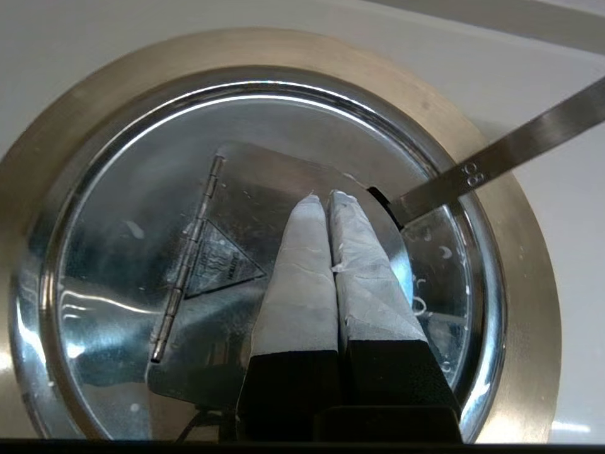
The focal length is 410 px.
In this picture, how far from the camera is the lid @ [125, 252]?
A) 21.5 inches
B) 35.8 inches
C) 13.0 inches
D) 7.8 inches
D

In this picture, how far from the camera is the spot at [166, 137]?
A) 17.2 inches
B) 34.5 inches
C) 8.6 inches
C

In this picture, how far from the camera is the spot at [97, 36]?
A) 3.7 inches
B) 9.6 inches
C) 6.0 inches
B

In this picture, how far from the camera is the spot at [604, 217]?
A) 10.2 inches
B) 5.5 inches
A

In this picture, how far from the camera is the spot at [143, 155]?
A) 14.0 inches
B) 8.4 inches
B

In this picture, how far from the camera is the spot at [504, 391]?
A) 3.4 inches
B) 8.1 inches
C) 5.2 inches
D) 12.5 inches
B

